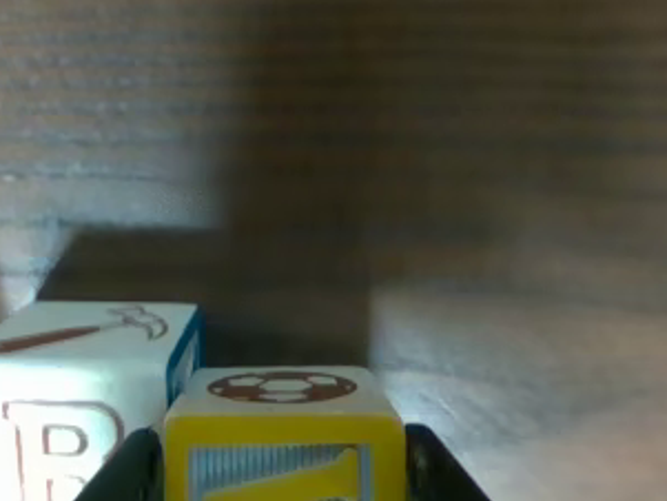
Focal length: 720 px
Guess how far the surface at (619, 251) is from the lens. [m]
0.125 meters.
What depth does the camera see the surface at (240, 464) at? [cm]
8.2 centimeters.
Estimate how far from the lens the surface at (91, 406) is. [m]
0.097 meters.
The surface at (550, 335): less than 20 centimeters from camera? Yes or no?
Yes.
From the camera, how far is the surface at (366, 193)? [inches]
4.8 inches.
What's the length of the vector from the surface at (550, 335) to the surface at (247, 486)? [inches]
2.6 inches.
